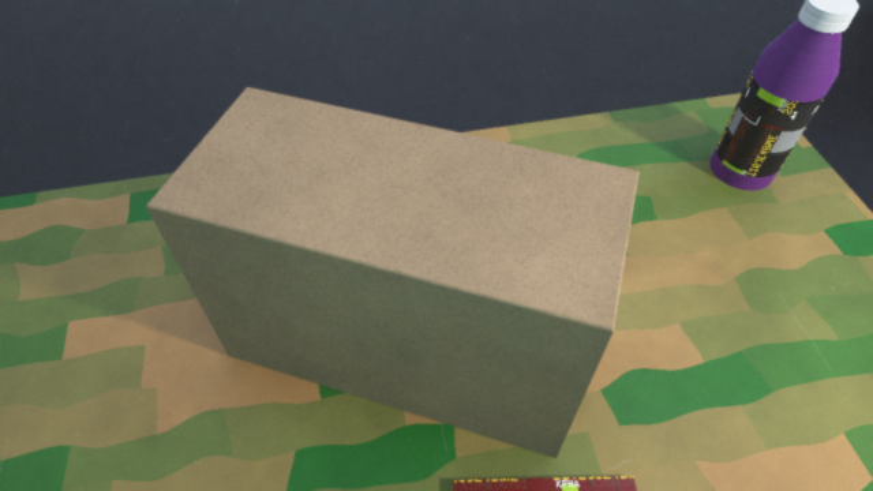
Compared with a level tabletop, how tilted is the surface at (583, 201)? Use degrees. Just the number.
0
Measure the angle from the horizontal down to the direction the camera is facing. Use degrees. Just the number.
51
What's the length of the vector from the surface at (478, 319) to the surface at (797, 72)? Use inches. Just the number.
11.9
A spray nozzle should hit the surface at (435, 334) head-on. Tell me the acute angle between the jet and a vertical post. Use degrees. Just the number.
90
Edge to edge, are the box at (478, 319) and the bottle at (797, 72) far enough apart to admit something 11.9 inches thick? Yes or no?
no
